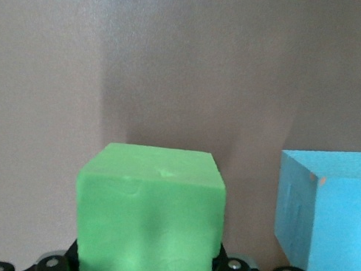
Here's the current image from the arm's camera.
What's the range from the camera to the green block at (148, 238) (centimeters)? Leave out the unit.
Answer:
11.6
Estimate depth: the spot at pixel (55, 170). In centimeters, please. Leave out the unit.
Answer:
19.2
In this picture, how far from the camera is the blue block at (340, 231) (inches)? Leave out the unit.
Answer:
5.6
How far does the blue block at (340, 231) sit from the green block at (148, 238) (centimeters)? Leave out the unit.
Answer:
9.5
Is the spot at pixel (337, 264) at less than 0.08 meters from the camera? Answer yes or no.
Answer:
No.
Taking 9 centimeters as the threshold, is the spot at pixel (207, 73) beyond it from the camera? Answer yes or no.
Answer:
Yes.
